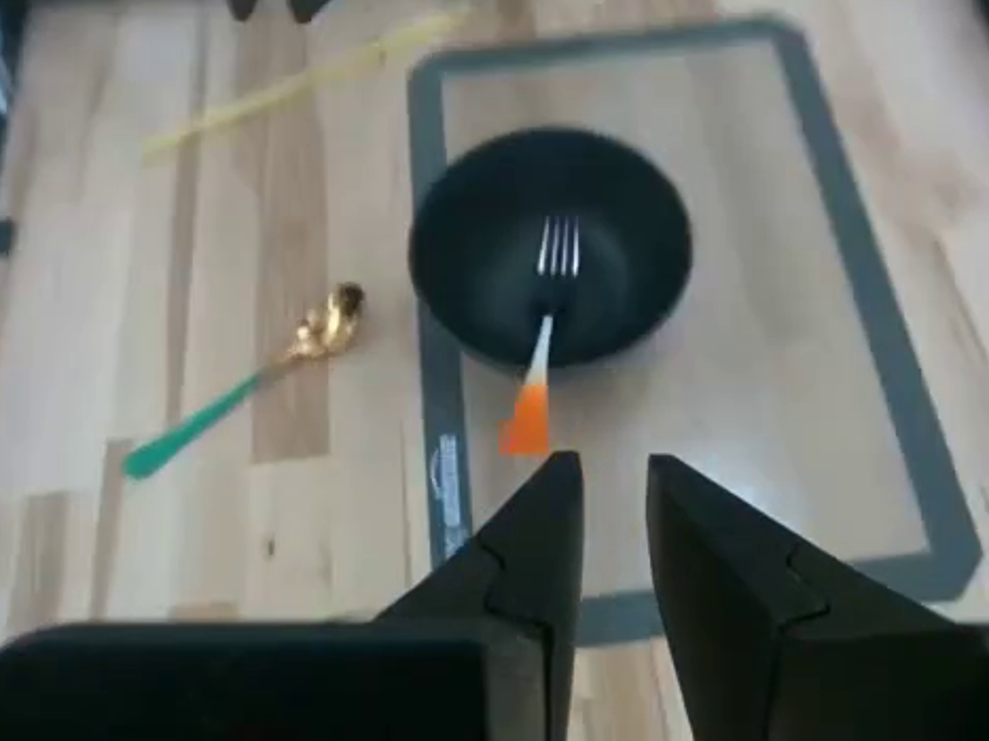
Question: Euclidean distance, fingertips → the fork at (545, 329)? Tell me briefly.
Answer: My estimate: 0.284 m.

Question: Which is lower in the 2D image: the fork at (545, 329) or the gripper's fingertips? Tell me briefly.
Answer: The gripper's fingertips are lower in the 2D image.

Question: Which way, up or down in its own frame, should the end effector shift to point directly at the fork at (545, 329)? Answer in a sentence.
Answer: Move down.

